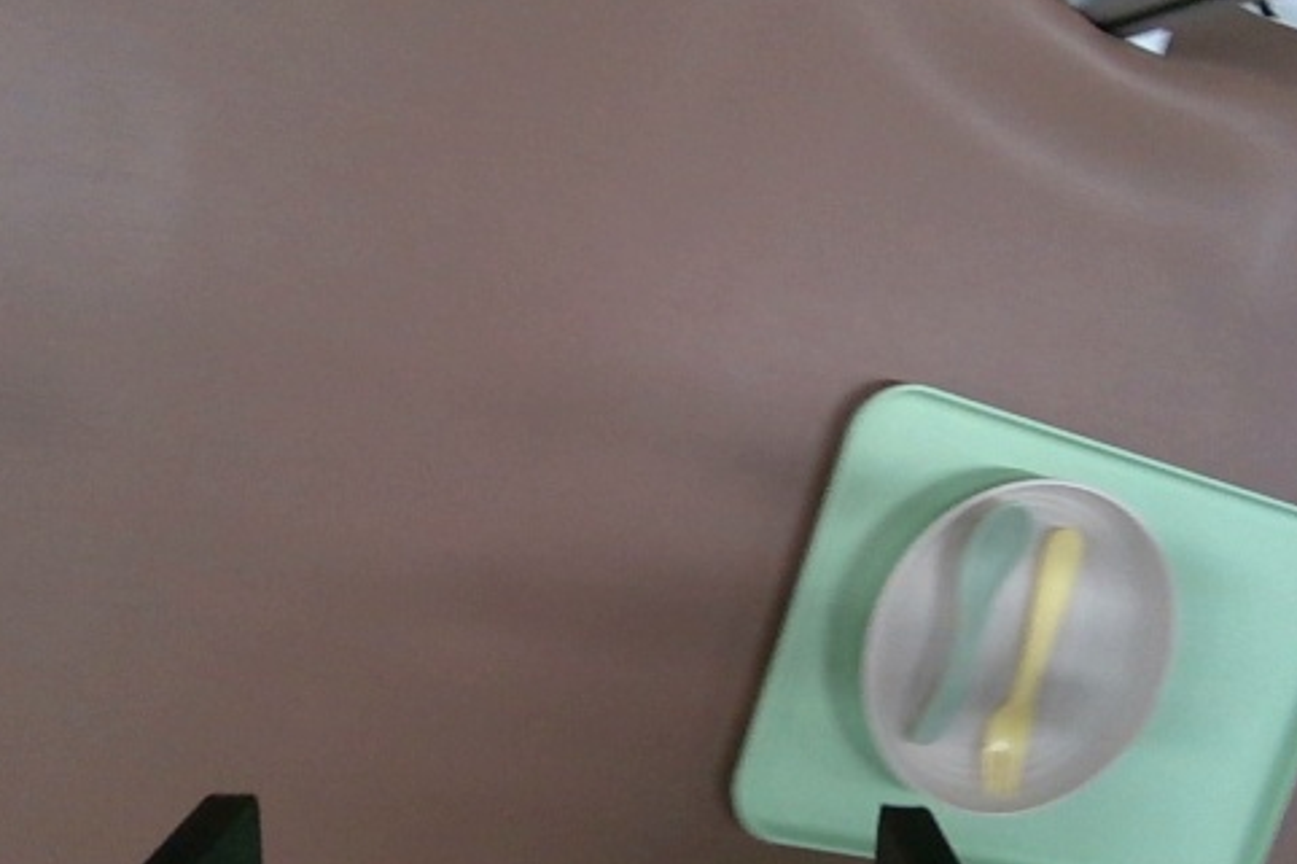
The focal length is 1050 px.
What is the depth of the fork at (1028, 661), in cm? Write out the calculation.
Actual span ~ 15.9 cm
Endpoints: (992, 795), (1065, 528)
Span in the image = sqrt((1065 - 992)**2 + (795 - 528)**2) = 277 px
Distance from the camera = focal length * actual span / span in the image = 1050 * 15.9 / 277 = 60.3 cm
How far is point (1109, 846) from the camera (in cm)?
64.5
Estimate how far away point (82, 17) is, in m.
0.439
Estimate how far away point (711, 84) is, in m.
0.510
